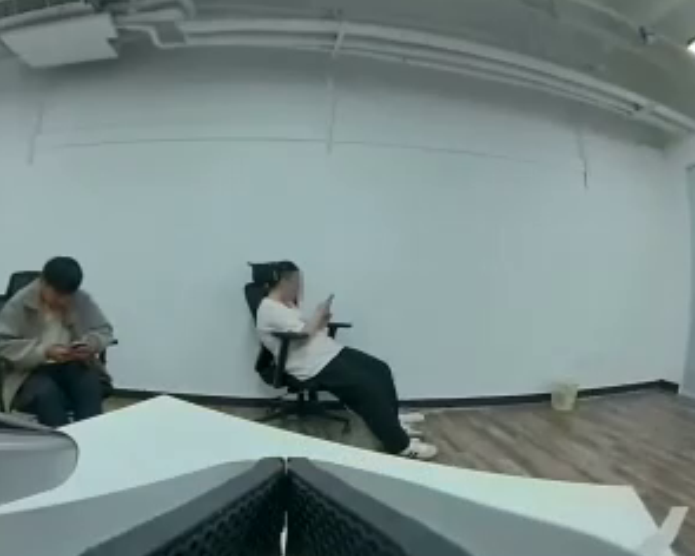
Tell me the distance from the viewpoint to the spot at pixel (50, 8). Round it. 1.51m.
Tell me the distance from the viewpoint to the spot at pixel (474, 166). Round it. 2.85m.
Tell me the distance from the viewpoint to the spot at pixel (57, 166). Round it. 2.21m.
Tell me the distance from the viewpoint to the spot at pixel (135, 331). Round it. 2.36m.
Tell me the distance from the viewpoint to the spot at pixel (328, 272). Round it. 2.63m.
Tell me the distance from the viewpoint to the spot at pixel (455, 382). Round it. 2.85m.
